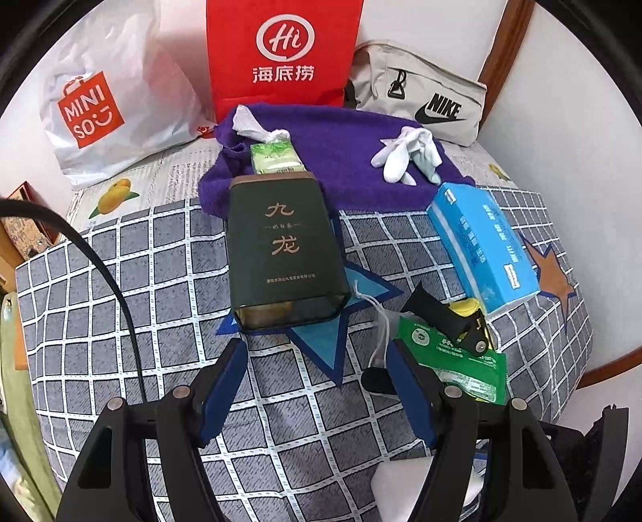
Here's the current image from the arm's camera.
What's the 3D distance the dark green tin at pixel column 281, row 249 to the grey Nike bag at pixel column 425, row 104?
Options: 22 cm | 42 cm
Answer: 42 cm
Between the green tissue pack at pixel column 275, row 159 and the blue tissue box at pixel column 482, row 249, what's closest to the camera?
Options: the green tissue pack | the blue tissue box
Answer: the blue tissue box
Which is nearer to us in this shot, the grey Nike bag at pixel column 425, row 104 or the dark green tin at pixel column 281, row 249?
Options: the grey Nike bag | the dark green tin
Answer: the dark green tin
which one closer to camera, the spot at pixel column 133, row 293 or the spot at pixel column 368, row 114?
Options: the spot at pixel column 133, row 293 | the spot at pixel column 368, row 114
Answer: the spot at pixel column 133, row 293
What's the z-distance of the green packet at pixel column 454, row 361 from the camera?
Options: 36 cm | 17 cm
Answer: 17 cm
